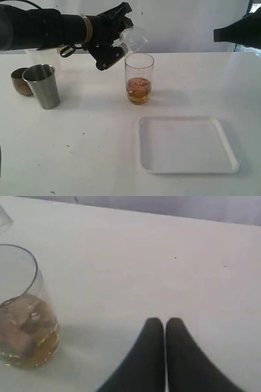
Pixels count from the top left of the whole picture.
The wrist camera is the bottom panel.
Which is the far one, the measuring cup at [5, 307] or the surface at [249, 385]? the surface at [249, 385]
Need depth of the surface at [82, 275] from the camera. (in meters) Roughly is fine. ~0.52 m
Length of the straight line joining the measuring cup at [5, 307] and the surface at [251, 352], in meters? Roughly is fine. ~0.31 m
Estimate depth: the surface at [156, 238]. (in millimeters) ~570 mm
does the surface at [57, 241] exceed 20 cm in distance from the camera yes
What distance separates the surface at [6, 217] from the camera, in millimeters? ~614 mm
